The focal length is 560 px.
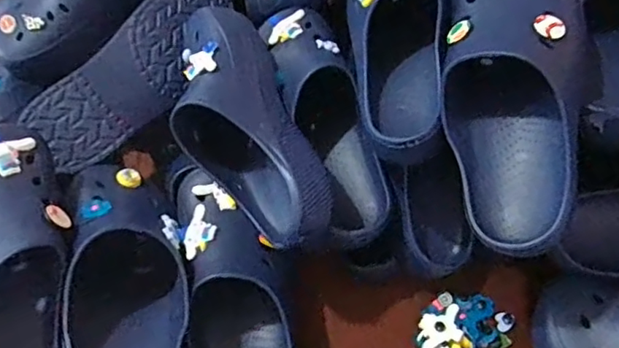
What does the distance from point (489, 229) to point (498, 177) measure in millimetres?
47

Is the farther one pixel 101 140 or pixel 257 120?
pixel 101 140

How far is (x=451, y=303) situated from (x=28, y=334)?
1.307ft

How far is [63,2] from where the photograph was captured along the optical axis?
0.663 meters

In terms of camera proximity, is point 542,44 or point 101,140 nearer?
point 542,44

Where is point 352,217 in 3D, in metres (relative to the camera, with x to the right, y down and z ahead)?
(0.047, 0.043, 0.586)

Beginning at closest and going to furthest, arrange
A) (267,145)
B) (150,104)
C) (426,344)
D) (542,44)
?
(542,44) < (267,145) < (426,344) < (150,104)

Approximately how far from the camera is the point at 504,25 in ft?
1.536

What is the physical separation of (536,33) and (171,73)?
40.4 cm

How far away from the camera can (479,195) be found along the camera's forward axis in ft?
1.616

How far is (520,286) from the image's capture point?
2.005 feet

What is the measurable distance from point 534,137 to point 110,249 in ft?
1.359

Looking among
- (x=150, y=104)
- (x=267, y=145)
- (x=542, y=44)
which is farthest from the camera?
(x=150, y=104)

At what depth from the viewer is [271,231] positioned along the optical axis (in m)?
0.542

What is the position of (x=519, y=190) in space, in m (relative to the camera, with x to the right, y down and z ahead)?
(0.178, 0.013, 0.466)

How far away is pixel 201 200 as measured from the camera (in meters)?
0.586

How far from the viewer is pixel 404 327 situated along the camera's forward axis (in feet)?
1.998

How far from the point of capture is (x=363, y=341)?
61.1 centimetres

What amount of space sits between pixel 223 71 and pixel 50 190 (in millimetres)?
191

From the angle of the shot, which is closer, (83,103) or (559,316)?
(559,316)

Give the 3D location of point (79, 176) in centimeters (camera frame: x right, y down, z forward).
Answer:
(-23.3, 0.0, 60.1)

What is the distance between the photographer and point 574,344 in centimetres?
51.9

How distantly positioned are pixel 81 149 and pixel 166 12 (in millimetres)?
183
